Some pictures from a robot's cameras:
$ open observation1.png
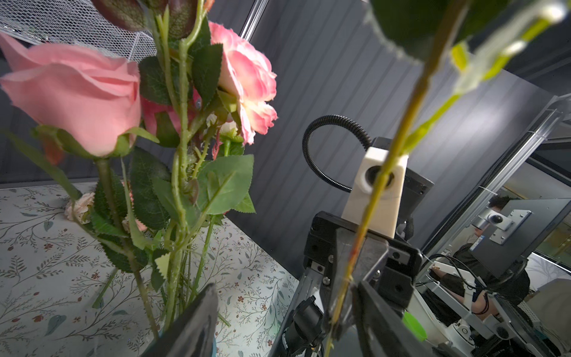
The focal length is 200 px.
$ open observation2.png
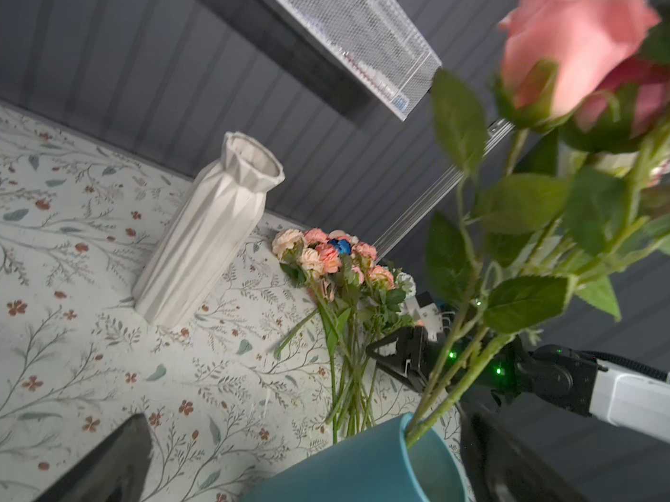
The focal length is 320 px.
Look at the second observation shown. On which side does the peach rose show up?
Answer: Right
